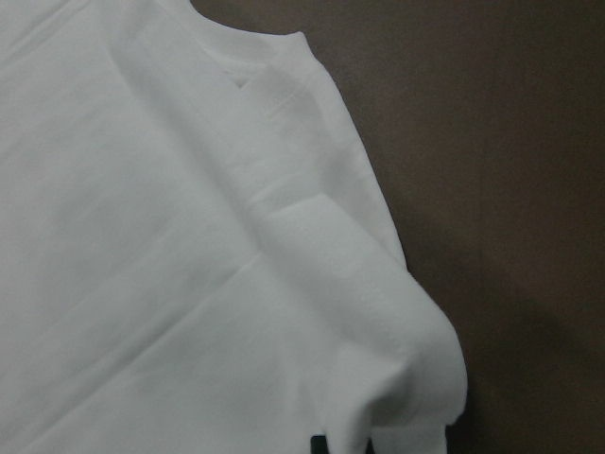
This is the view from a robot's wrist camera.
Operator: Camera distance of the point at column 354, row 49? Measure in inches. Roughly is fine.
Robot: 8
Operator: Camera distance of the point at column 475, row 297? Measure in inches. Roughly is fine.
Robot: 6
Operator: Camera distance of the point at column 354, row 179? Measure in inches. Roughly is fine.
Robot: 7
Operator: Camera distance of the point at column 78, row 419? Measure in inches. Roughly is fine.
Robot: 8
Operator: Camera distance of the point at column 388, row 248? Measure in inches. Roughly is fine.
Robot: 7
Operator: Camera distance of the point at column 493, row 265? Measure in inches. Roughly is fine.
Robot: 6
